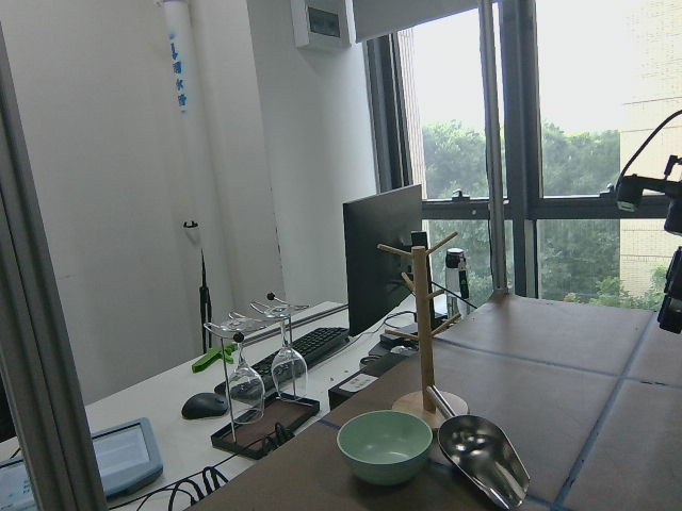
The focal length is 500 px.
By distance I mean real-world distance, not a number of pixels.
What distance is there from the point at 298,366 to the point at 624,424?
640 mm

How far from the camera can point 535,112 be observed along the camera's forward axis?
266.5cm

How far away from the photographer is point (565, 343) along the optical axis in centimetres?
110.5

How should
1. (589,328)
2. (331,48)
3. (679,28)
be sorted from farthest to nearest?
(331,48)
(679,28)
(589,328)

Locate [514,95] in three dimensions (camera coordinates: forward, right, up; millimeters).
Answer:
(2670, 930, 880)

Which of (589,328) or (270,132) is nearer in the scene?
(589,328)

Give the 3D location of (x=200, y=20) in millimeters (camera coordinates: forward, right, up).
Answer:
(2452, -696, 1178)

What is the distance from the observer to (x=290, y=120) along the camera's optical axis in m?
2.560

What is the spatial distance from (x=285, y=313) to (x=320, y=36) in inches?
79.06

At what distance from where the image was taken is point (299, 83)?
2.601 m

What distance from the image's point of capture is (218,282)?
9.114 feet

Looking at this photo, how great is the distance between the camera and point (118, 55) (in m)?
2.568

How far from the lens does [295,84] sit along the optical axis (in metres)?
2.572

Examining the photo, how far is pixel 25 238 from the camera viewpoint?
48.9cm

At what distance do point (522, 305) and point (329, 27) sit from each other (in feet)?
6.425

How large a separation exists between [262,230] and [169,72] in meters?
1.078

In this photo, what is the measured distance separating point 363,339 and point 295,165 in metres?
1.360

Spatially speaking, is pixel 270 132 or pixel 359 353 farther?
pixel 270 132

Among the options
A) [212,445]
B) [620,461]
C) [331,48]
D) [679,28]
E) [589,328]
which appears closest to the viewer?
[620,461]

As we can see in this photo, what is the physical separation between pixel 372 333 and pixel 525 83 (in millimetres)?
1827

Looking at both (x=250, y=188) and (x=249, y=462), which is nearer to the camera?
(x=249, y=462)

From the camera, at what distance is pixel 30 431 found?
0.501 m

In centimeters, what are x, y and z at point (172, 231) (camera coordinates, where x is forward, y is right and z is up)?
(289.8, -99.0, 15.7)
